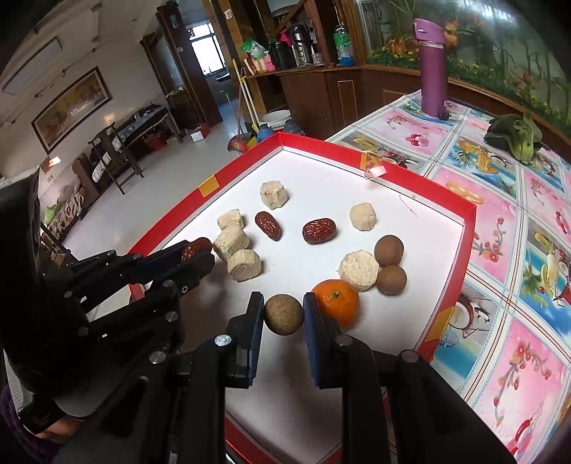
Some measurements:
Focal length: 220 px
<question>Estimate the distance between the camera and point (387, 69). (Unit: centimetres)</question>
<answer>~84.7 cm</answer>
<question>What's the distance to point (134, 334) from the camera position, in centimetres?</question>
<answer>~8.1 cm</answer>
<question>How far into the scene is point (232, 305), counting from the camera, in centimetres?</question>
<answer>~16.3 cm</answer>
<question>How far apart are point (335, 110) and point (232, 305) in real space, point to point, in centimetres?</question>
<answer>~145.8 cm</answer>
<question>Need depth of point (288, 114) from the camera. (Unit: centimetres)</question>
<answer>~156.9 cm</answer>
